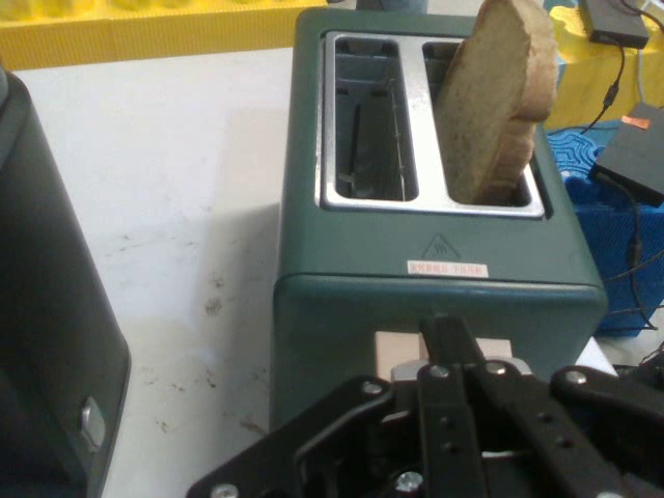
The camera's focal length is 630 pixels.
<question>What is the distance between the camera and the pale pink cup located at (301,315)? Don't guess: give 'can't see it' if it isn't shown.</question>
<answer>can't see it</answer>
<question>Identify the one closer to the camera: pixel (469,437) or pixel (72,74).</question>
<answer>Pixel (469,437)</answer>
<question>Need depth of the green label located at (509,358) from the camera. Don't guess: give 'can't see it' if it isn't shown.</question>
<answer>can't see it</answer>
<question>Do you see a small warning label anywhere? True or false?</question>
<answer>True</answer>
